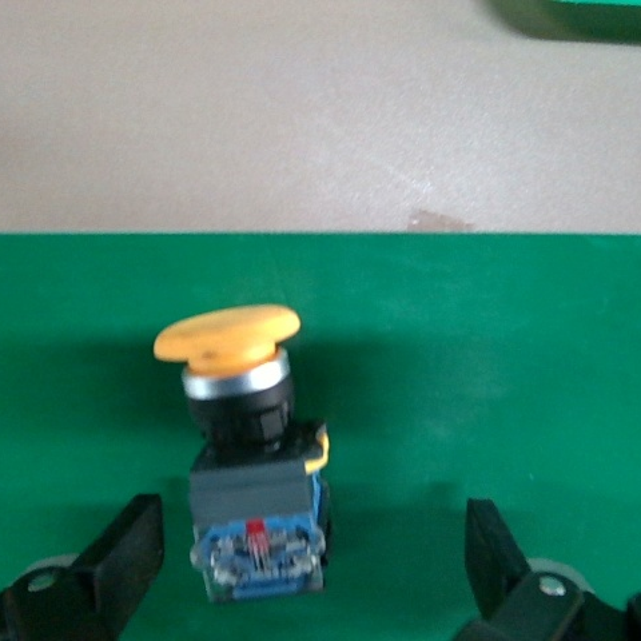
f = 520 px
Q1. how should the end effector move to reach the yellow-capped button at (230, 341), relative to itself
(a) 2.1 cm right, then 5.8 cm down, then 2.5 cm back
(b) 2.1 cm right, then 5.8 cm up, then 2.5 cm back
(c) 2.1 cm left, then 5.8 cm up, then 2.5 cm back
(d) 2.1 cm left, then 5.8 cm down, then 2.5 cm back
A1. c

